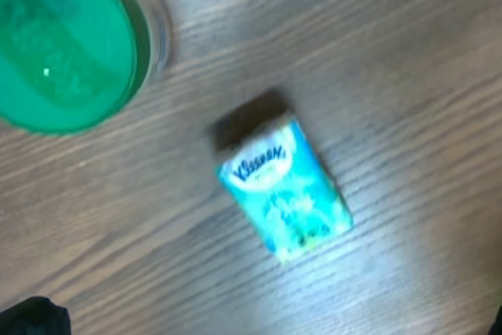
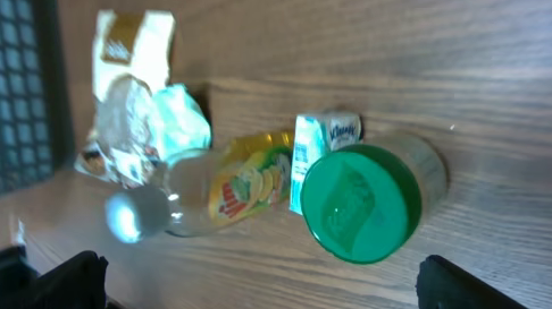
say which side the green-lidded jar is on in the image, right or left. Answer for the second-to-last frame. left
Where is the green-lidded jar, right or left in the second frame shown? right
